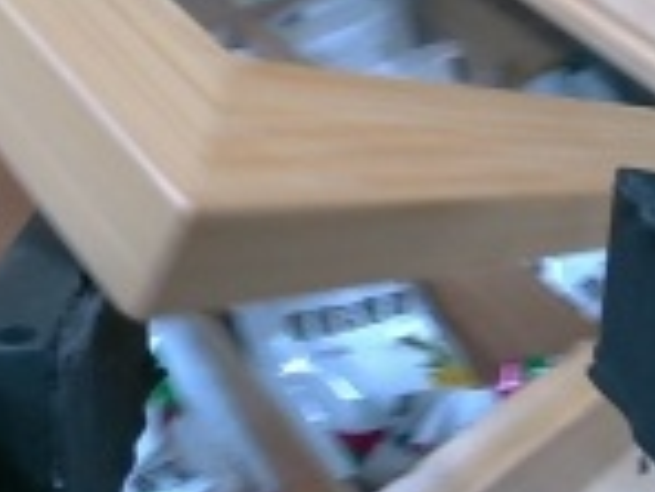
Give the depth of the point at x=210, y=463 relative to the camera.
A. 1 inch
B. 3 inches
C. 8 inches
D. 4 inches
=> C. 8 inches
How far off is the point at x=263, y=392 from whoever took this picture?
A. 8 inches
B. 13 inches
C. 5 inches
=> A. 8 inches
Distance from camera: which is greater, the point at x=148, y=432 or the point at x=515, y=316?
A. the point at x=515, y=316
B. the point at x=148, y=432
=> A. the point at x=515, y=316
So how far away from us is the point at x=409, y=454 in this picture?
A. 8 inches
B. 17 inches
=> A. 8 inches
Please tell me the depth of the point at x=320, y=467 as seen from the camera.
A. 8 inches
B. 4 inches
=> A. 8 inches
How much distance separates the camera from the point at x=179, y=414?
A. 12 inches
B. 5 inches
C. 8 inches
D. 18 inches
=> C. 8 inches
